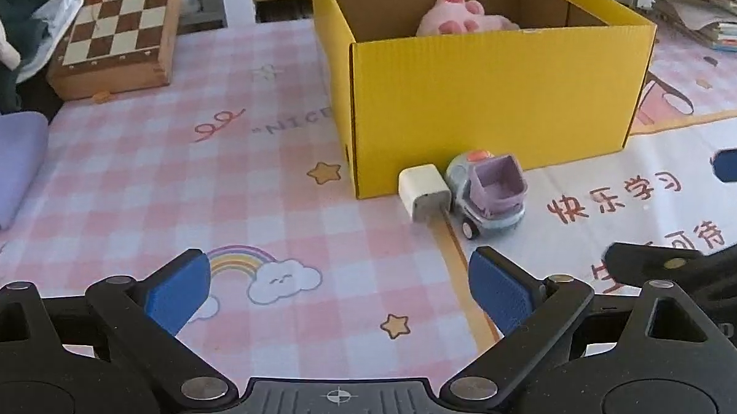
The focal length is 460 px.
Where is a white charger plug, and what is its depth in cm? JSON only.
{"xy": [424, 194], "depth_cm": 28.8}
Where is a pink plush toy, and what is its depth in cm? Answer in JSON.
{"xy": [463, 15], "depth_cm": 42.2}
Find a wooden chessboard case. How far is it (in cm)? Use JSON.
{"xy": [125, 15], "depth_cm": 48.0}
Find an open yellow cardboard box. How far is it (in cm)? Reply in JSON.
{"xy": [493, 94], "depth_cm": 28.7}
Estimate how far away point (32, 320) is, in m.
0.07
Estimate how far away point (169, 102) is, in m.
0.45
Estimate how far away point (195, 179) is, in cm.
34.9
